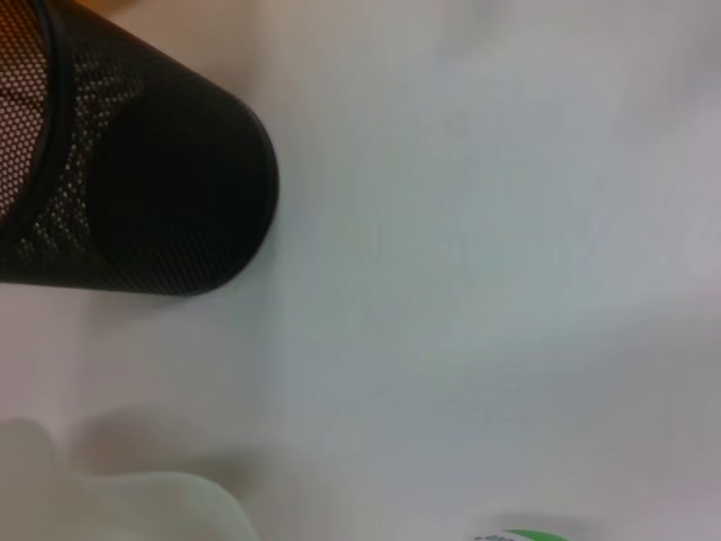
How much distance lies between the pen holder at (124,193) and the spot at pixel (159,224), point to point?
0.8 in
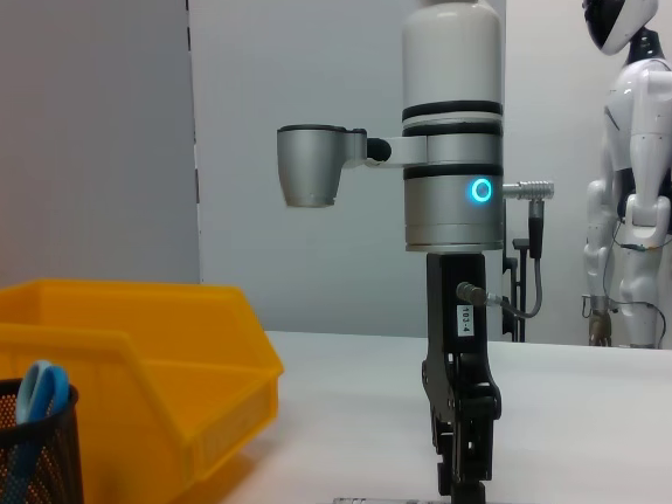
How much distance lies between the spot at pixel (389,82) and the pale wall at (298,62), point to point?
4.6 in
